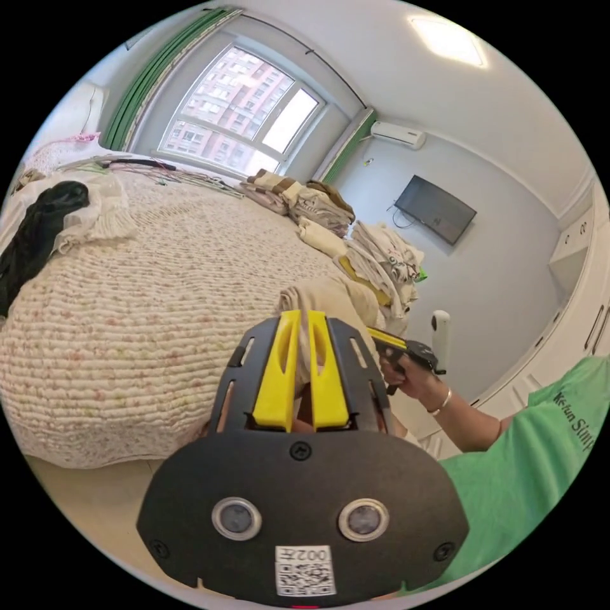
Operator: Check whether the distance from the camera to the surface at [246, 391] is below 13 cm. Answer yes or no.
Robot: Yes.
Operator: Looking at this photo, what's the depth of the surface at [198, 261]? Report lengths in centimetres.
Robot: Roughly 27.2 cm.
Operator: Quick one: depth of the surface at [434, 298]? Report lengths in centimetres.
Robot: Roughly 181.5 cm.
